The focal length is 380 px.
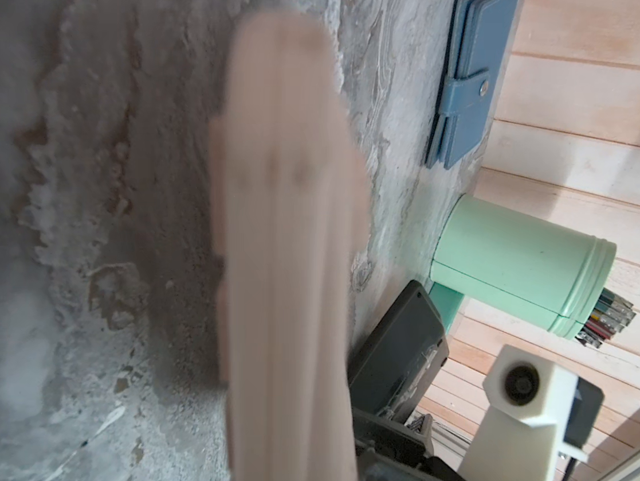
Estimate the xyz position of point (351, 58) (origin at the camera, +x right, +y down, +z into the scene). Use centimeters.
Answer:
(1.3, -6.9, 16.6)

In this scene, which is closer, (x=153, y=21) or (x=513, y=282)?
(x=153, y=21)

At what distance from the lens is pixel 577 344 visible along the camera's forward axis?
613 mm

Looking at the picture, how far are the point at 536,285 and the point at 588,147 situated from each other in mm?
180

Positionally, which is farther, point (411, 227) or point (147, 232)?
point (411, 227)

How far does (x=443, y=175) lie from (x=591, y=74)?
0.209m

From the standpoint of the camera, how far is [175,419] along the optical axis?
0.469ft

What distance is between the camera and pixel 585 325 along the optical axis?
0.372m

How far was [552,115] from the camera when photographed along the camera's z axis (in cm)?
45.9

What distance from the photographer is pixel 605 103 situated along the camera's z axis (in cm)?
42.6

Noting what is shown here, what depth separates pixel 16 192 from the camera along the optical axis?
77mm

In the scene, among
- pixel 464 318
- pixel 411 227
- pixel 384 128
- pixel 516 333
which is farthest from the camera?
pixel 464 318

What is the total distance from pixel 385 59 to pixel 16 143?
159 millimetres

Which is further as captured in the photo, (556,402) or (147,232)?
(556,402)

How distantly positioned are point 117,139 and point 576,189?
53.7 centimetres

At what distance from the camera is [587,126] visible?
0.447 meters

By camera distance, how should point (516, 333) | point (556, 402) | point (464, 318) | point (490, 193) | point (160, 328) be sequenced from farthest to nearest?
point (464, 318) → point (516, 333) → point (490, 193) → point (556, 402) → point (160, 328)

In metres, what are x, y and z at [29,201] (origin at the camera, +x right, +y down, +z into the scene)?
(-0.061, -0.007, 0.079)

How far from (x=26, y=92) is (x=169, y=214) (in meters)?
0.044

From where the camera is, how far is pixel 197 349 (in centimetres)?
14.1

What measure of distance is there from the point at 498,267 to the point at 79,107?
15.88 inches

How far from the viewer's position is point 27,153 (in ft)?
0.251

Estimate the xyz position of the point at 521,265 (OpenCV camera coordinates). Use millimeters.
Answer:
(203, 26, 394)
